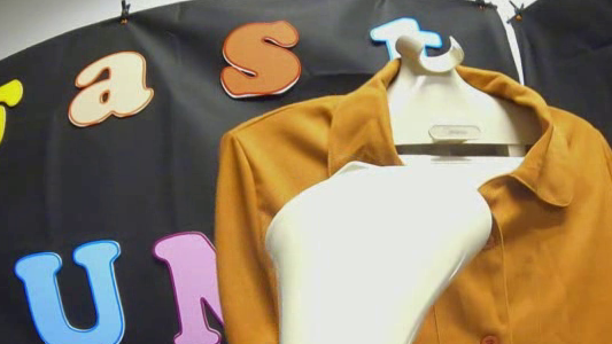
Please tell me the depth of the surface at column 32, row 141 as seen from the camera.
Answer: 32.2 inches.
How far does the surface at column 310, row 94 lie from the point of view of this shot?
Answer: 35.4 inches.
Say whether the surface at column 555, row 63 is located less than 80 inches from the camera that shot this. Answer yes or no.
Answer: Yes.
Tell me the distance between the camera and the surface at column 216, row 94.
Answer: 34.7 inches.
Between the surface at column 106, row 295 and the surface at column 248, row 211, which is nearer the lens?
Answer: The surface at column 248, row 211.
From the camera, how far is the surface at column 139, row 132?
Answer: 33.4 inches.
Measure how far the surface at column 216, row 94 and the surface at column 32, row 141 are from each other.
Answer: 20.3 inches.
